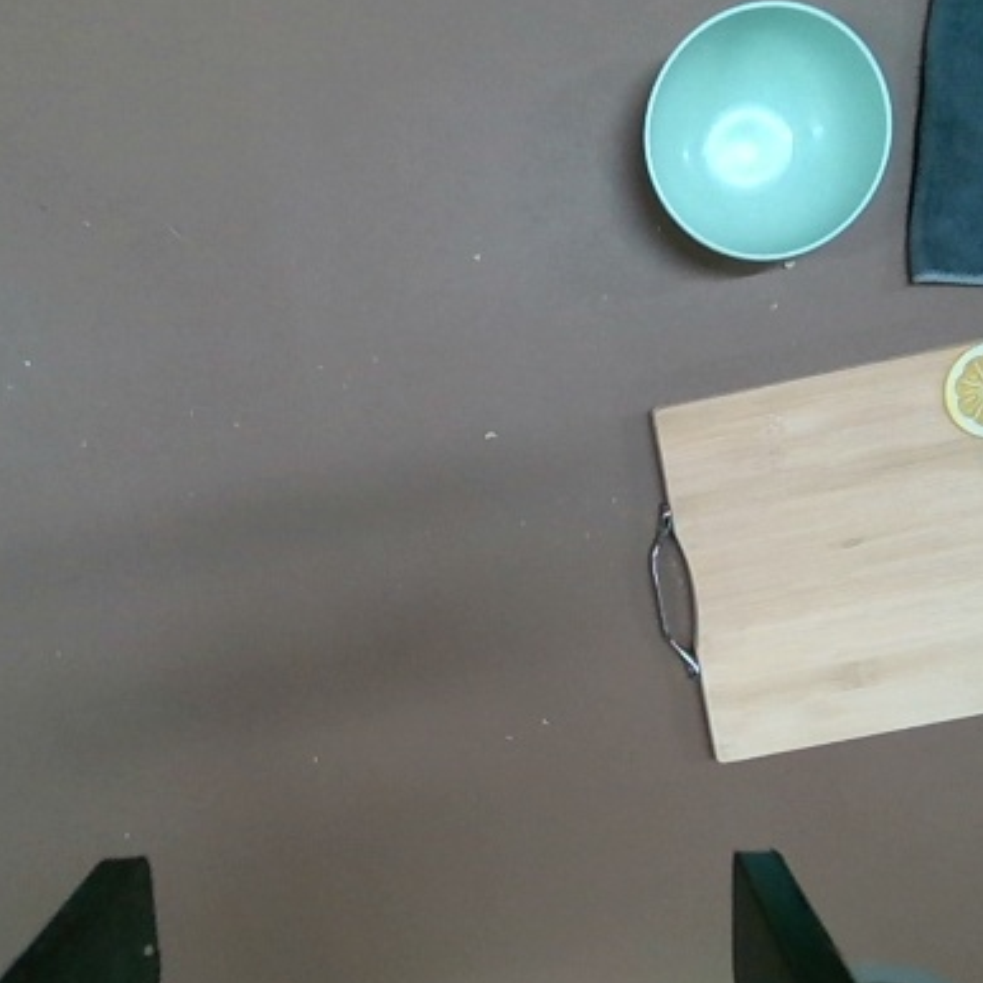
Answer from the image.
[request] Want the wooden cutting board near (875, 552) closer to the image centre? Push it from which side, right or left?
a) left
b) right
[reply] b
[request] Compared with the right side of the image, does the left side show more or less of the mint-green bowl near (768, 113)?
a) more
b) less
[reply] b
